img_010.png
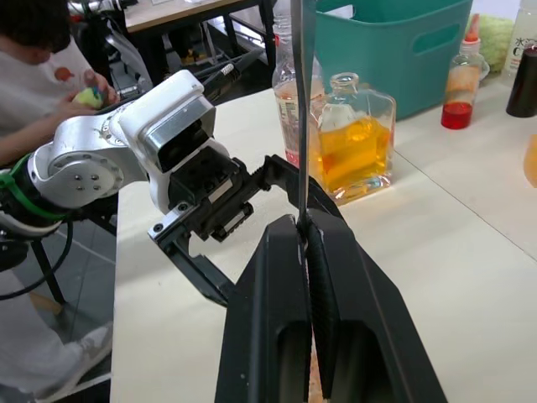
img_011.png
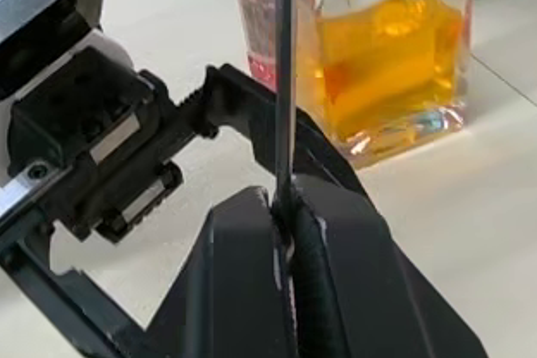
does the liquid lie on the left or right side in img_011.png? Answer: right
